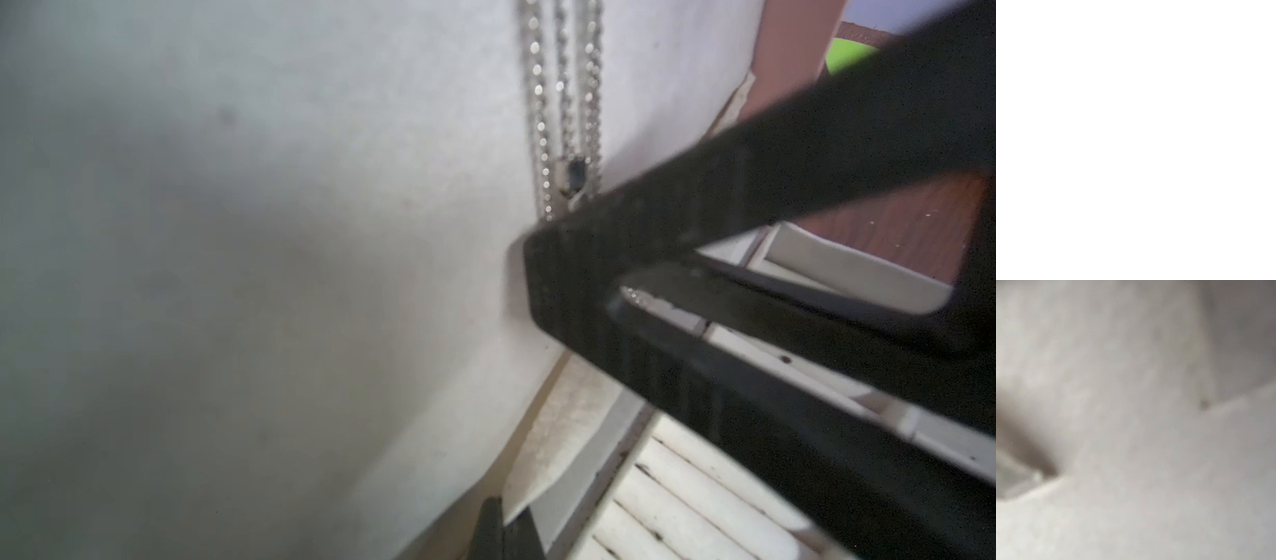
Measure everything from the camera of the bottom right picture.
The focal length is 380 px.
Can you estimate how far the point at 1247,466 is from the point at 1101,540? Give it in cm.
2.5

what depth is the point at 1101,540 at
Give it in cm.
6.0

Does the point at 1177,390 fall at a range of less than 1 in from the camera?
no

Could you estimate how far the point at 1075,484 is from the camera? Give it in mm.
53

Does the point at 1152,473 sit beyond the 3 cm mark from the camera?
yes

